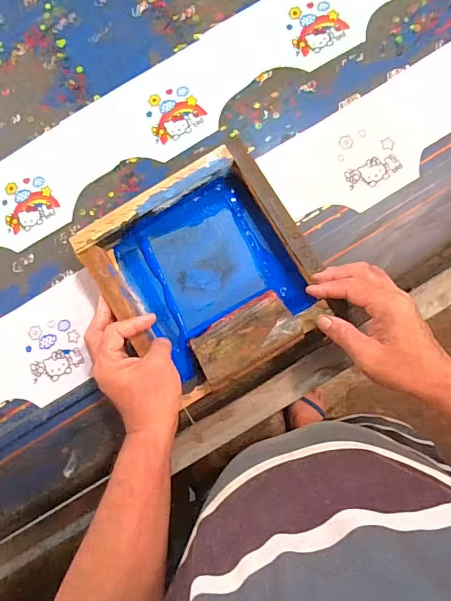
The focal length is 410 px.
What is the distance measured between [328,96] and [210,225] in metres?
0.241

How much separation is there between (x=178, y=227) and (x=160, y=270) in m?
0.062

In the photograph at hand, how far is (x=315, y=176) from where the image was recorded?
21.59 inches

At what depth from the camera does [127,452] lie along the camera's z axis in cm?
41.9

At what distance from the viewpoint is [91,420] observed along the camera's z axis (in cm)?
52.8

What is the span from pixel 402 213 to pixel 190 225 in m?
0.276

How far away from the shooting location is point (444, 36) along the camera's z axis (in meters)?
0.559

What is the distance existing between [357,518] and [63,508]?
0.396 metres

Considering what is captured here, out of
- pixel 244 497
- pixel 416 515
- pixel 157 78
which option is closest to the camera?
pixel 416 515

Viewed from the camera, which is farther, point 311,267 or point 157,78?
point 157,78

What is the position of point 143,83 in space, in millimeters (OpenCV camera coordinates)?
(-118, -311, 595)

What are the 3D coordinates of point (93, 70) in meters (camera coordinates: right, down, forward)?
(-0.193, -0.337, 0.605)

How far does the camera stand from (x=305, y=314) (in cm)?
48.3

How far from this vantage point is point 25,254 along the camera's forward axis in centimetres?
57.6

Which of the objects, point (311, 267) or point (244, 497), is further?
point (311, 267)

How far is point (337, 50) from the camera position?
0.572 meters

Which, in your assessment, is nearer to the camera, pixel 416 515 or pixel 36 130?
pixel 416 515

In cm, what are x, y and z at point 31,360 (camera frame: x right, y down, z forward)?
(-25.7, 8.0, 54.9)

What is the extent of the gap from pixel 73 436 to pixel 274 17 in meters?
0.636

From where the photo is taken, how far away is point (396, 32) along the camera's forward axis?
0.566 m

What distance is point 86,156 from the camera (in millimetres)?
584

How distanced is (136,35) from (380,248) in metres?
0.469

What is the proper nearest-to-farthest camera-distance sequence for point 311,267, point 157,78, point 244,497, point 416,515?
point 416,515, point 244,497, point 311,267, point 157,78
